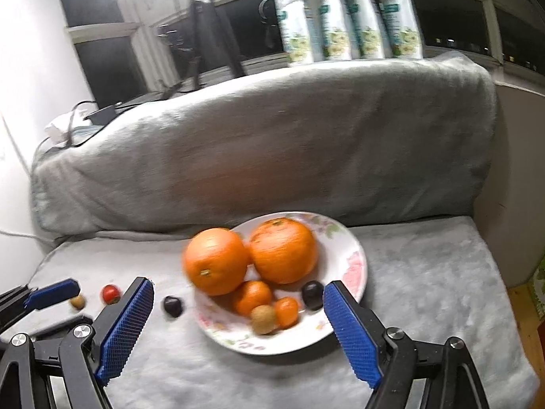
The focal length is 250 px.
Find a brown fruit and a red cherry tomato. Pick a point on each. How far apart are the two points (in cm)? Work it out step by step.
Brown fruit: pixel (263, 318), depth ≈ 19.2 cm
Red cherry tomato: pixel (111, 294), depth ≈ 28.8 cm
Difference in the image plane ≈ 19.4 cm
Depth difference = 28.8 − 19.2 = 9.6 cm
Distance = √(difference in the image plane² + depth difference²) = √(19.4² + 9.6²) = 21.6 cm
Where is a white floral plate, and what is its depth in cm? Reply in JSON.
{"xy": [355, 261], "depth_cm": 21.3}
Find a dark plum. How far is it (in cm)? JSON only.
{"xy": [311, 295], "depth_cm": 20.7}
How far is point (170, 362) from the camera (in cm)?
21.2
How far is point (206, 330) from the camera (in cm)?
20.1
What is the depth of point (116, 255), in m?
0.394
